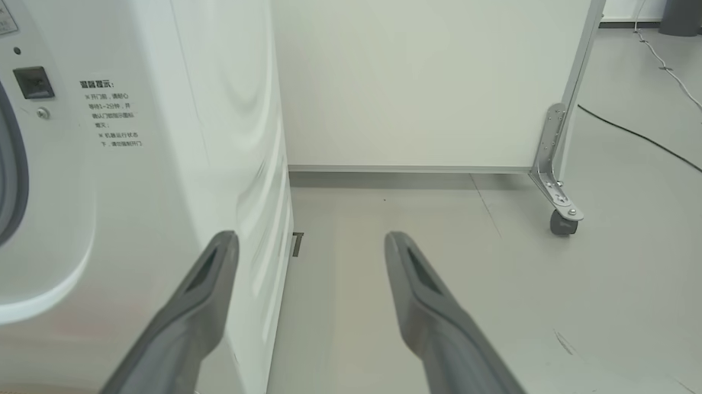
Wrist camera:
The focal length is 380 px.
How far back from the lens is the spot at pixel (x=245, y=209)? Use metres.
0.43 metres.
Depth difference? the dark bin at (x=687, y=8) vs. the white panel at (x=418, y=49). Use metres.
1.72 metres.
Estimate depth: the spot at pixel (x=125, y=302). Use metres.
0.32 metres.
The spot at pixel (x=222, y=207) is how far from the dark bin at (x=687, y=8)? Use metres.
3.22 metres.
